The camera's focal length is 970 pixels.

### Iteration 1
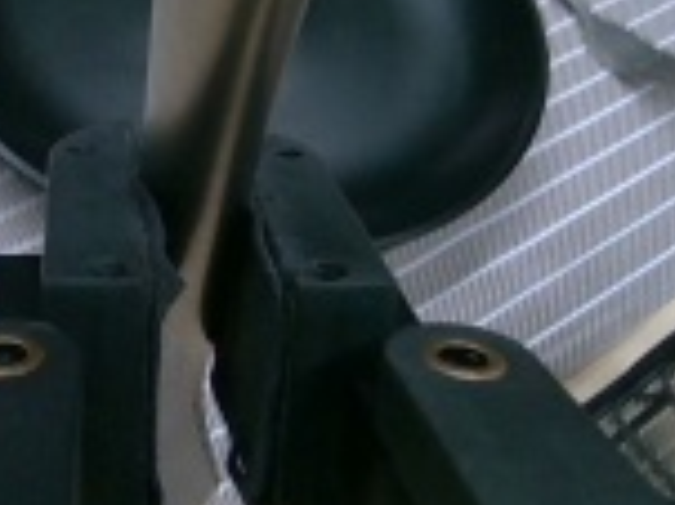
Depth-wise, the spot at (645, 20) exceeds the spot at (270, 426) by 320 millimetres.
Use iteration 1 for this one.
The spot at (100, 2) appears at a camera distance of 323 millimetres.

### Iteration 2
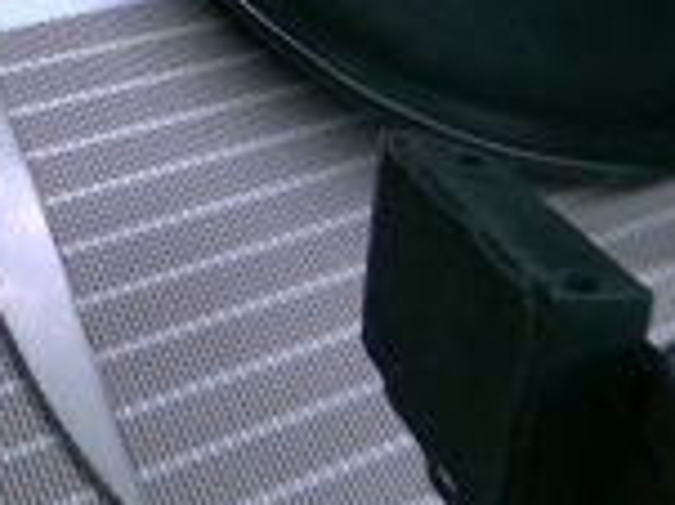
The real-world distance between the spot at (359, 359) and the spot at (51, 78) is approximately 98 millimetres.
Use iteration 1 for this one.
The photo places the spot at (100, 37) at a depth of 316 millimetres.
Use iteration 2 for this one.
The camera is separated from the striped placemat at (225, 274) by 219 millimetres.
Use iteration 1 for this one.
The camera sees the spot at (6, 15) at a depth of 306 millimetres.
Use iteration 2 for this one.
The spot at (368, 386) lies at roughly 220 millimetres from the camera.
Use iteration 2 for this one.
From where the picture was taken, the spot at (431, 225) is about 96 millimetres away.
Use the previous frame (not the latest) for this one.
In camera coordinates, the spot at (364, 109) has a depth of 330 millimetres.
